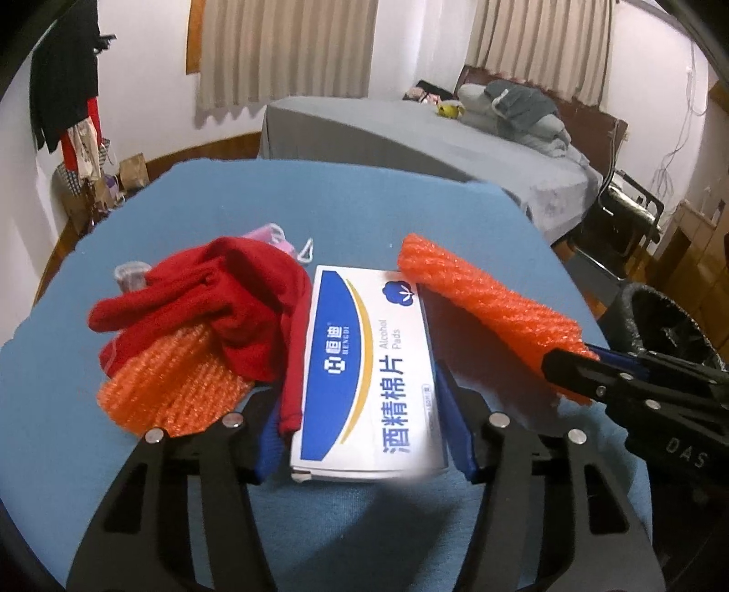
In terms of distance from the camera, by what margin does the surface at column 584, row 160 exceed the surface at column 327, row 522? Report lengths in metres. Digits only. Answer: 1.423
Can you tell if the surface at column 179, row 94 is closer to the camera than the surface at column 218, row 207? Reply YES or NO. Answer: NO.
what depth is the surface at column 314, row 112 at
Report lengths in metres. Digits only. Answer: 1.186
Which one is closer up, the surface at column 331, row 89 or the surface at column 233, row 204? Answer: surface at column 233, row 204
How far would I have to move to get from the surface at column 218, row 207 to the surface at column 314, row 112 in a straight line? Report lengths in metres. Digits only. Answer: 1.256
